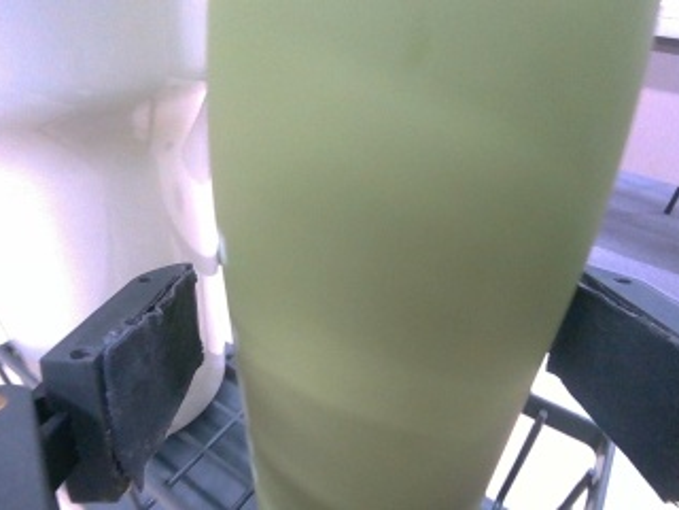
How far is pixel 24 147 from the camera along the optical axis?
11.2 cm

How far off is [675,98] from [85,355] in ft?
5.13

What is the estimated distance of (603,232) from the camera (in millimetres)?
1714

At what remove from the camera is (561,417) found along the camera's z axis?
0.477 feet

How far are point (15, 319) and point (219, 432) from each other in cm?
9.7

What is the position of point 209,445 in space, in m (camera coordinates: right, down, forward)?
(-0.058, 0.084, 0.204)

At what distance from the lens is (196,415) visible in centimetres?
20.3

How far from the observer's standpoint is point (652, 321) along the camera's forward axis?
0.242ft

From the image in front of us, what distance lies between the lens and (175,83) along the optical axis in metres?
0.12

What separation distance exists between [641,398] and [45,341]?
0.16 metres

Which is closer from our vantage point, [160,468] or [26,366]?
[26,366]

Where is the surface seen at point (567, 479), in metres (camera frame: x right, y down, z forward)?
(0.117, 0.115, 0.237)

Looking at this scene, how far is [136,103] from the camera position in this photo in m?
0.12

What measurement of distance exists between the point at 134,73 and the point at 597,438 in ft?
0.52

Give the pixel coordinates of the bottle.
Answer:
[416, 264]

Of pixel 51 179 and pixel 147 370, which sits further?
pixel 51 179

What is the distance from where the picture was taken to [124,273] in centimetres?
14.0

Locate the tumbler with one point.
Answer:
[406,239]

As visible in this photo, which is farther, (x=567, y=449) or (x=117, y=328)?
(x=567, y=449)
